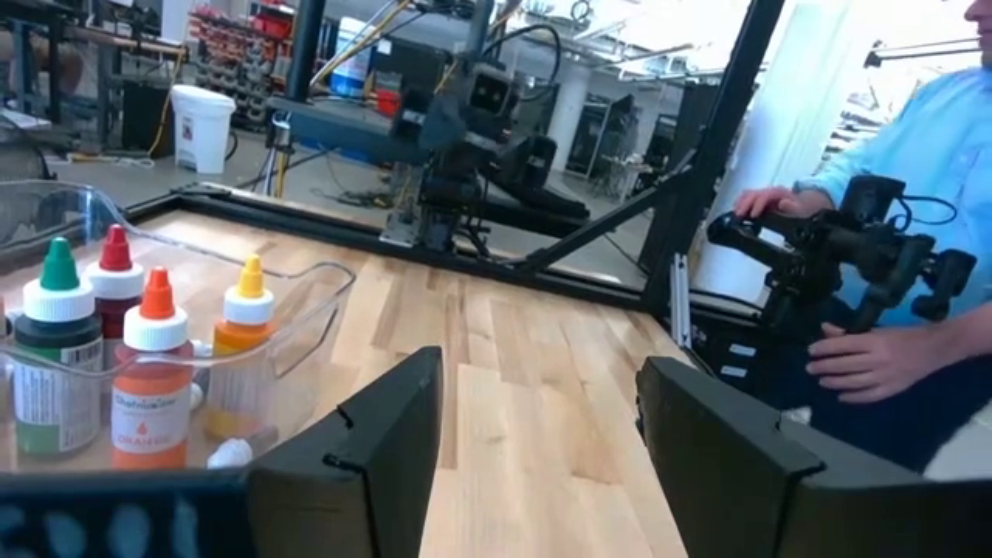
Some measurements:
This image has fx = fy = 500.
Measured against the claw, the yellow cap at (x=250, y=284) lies left.
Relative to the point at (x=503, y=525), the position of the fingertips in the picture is higher.
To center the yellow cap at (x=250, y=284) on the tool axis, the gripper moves 0.154 m left and 0.042 m down.
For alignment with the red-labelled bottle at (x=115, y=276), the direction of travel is left.
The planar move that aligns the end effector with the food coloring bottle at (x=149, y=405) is 0.194 m left and 0.092 m down.
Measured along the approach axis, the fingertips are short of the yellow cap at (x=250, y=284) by 0.172 m.
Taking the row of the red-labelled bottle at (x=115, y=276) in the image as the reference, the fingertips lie below it.
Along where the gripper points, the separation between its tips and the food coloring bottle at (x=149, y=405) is 0.125 m.
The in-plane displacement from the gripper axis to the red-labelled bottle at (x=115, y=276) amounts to 0.220 m left and 0.033 m down.
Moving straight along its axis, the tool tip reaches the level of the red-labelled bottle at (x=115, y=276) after 0.158 m.
